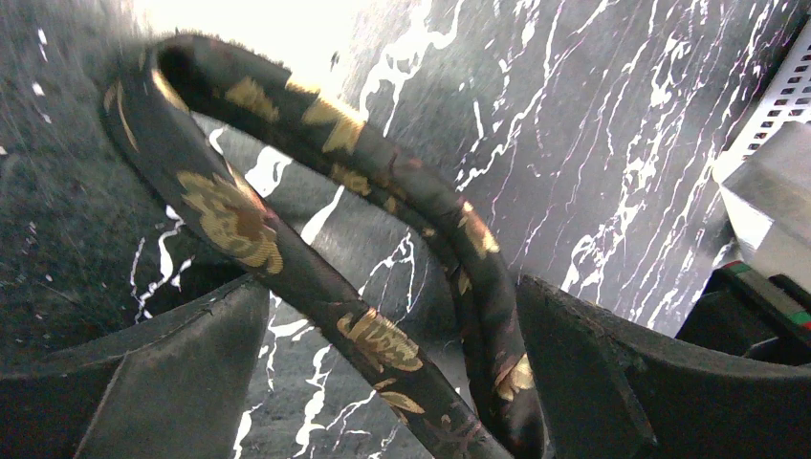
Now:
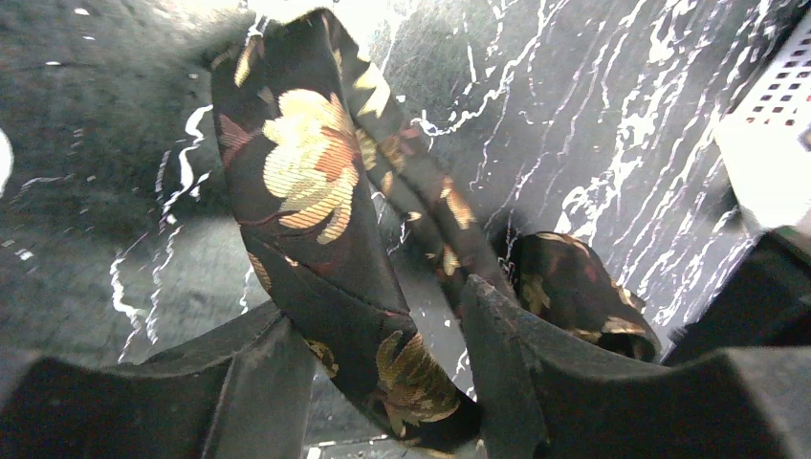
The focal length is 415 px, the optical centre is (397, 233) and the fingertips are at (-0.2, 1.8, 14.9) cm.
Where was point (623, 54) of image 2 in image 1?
[625, 101]
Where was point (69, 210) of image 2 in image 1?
[21, 318]
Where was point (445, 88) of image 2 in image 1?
[451, 147]
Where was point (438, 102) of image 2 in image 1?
[445, 162]
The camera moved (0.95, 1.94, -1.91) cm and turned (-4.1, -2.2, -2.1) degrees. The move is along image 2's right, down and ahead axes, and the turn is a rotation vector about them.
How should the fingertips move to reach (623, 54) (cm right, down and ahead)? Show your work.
Same point in image 1: (625, 101)
Lens distortion: small
With the camera's turn undone = (625, 101) rotated by (4.1, 2.2, 2.1) degrees = (658, 73)
Shift in x = 658 − 623 = 35 px
Pixels from centre = 658 − 397 = 261 px
Depth = (focal length × move right − pixels from centre × move ahead) / shift = (415 × 0.95 − 261 × (-1.91)) / 35 = (394.25 − (-498.51)) / 35 = 892.76 / 35 = 25.5 cm
Right of the camera ≈ 14.0 cm
Down from the camera ≈ -11.1 cm
From the fingertips = (right, down, depth) − fingertips = (14.0, -11.1, 25.5) − (-0.2, 1.8, 14.9) = (14.2, -12.9, 10.6) cm
Is that point where the fingertips would close? no
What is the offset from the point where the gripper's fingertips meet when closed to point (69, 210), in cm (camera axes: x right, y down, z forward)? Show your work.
Same point in image 1: (21, 318)
Lens distortion: small
With the camera's turn undone = (21, 318) rotated by (4.1, 2.2, 2.1) degrees = (51, 272)
Shift in y = 272 − 210 = 62 px
Pixels from centre = 272 − 233 = 39 px
Depth = (focal length × move down − pixels from centre × move ahead) / shift = (415 × 1.94 − 39 × (-1.91)) / 62 = (805.1 − (-74.49)) / 62 = 879.59 / 62 = 14.2 cm
Right of the camera ≈ -11.4 cm
Down from the camera ≈ -0.8 cm
From the fingertips = (right, down, depth) − fingertips = (-11.4, -0.8, 14.2) − (-0.2, 1.8, 14.9) = (-11.2, -2.6, -0.7) cm
Is that point where the fingertips would close? no
